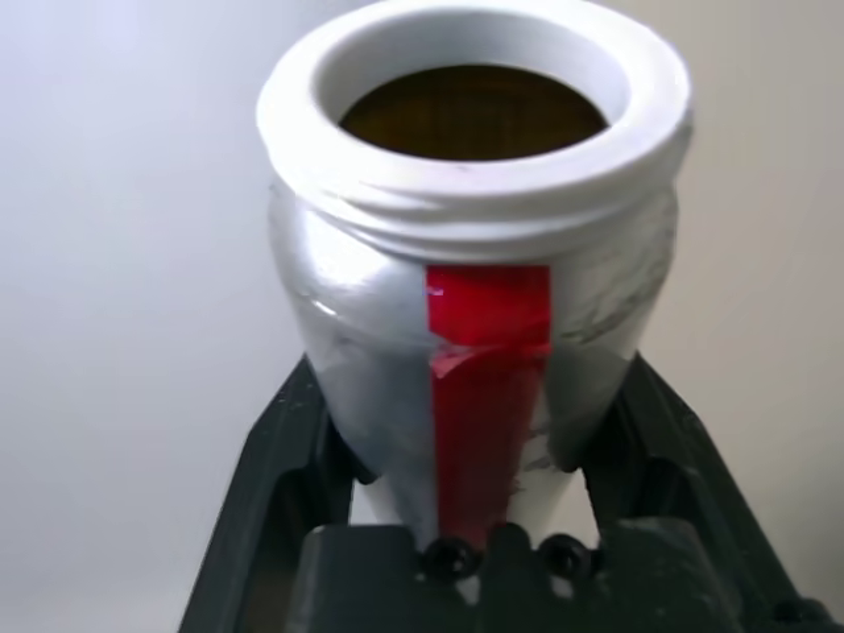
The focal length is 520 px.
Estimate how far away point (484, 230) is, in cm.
5.2
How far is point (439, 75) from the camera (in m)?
0.076
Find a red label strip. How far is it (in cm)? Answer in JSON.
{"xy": [491, 310], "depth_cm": 5.6}
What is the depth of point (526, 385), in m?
0.064
